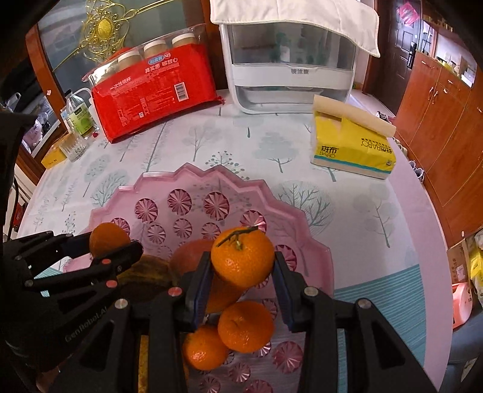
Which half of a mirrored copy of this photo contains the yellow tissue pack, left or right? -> left
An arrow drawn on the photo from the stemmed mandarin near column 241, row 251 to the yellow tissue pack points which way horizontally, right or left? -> right
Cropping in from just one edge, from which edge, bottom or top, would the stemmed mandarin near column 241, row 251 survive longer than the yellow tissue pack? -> top
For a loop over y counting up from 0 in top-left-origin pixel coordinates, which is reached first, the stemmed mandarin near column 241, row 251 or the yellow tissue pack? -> the yellow tissue pack
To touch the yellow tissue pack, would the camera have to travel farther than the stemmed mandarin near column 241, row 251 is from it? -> yes
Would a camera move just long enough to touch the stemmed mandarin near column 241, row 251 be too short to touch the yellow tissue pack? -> yes
